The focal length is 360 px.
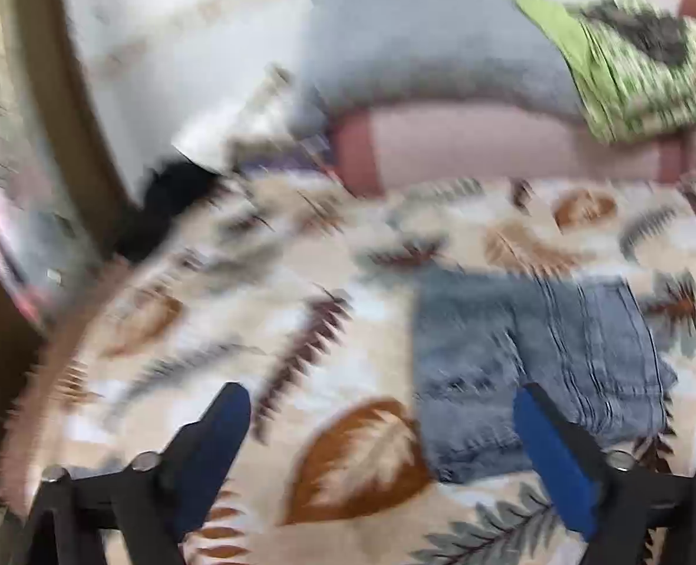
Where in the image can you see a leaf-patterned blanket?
(358, 449)

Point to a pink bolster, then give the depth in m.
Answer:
[505, 155], 0.629 m

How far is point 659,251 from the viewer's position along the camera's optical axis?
1.290 feet

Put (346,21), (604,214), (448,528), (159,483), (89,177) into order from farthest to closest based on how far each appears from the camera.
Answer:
1. (89,177)
2. (346,21)
3. (604,214)
4. (448,528)
5. (159,483)

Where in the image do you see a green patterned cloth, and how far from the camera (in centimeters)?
(647, 72), 38.7 centimeters

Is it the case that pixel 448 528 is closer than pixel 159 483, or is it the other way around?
pixel 159 483

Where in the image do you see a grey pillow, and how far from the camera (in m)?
(417, 43), 0.571 m

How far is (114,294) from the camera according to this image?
1.995 feet

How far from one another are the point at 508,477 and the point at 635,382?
13.2cm

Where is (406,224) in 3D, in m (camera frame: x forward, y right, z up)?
(0.590, 0.097, 0.097)

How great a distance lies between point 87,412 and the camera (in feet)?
1.234

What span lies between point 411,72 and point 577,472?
2.252 ft

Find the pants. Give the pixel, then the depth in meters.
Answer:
[535,373], 0.264 meters

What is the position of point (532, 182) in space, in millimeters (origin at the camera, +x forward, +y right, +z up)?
(623, 357, 198)

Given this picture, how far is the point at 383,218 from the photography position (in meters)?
0.620

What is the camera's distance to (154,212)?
0.704m

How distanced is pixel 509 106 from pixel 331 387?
0.605 m

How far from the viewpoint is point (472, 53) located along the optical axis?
0.542m

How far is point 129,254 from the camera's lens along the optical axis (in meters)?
0.680

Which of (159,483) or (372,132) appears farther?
(372,132)

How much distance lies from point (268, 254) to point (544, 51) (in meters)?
0.631

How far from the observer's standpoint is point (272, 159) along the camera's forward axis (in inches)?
29.70
